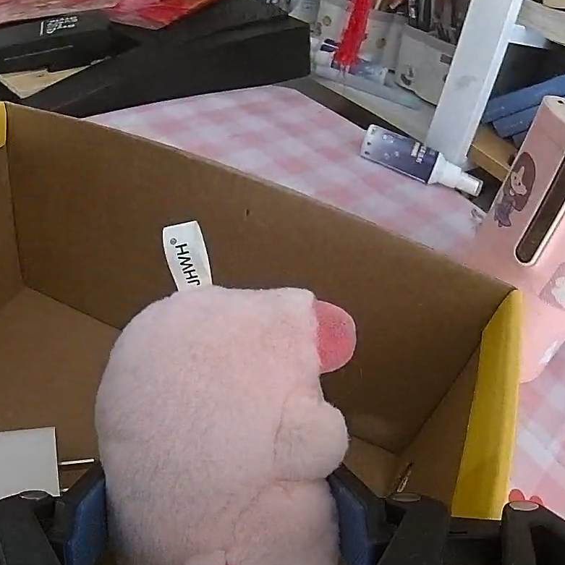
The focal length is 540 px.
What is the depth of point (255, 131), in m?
0.483
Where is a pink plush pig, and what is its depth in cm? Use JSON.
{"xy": [223, 421], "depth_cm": 11.7}
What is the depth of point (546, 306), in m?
0.259
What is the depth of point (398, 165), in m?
0.455
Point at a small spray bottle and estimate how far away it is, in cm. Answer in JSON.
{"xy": [411, 157], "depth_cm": 44.8}
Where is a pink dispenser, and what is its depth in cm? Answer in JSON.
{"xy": [563, 247], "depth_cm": 23.2}
